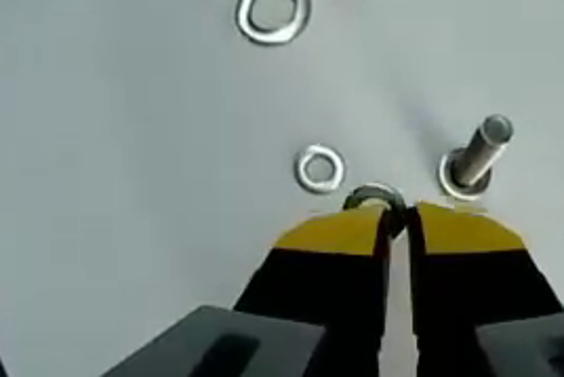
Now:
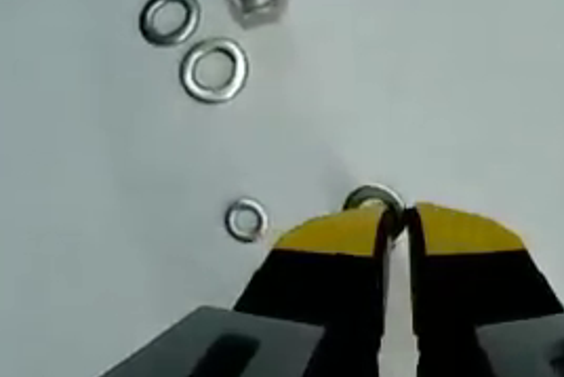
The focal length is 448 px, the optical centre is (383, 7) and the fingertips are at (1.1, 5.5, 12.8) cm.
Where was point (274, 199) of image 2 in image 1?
[349, 146]
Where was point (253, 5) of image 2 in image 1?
out of view
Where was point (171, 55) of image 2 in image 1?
[223, 0]
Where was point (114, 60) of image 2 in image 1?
[160, 12]
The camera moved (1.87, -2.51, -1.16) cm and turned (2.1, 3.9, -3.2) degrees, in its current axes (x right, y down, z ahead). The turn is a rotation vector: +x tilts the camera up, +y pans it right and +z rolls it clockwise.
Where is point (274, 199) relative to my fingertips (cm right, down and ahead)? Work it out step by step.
In image 1: (349, 146)
Lens distortion: too large to triangulate
Estimated depth ≈ 17.8 cm
Right of the camera ≈ -4.8 cm
Down from the camera ≈ 8.4 cm
From the fingertips = (right, down, depth) - fingertips = (-4.8, 8.4, 17.8) - (1.1, 5.5, 12.8) = (-5.9, 2.9, 5.0) cm
Between the fingers? no
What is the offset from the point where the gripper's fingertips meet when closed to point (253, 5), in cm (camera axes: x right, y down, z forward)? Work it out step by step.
In image 1: out of view, so can't triangulate
Estimated depth ≈ 22.0 cm
Right of the camera ≈ -6.6 cm
Down from the camera ≈ -0.1 cm
From the fingertips = (right, down, depth) - fingertips = (-6.6, -0.1, 22.0) - (1.1, 5.5, 12.8) = (-7.7, -5.6, 9.2) cm
Between the fingers? no
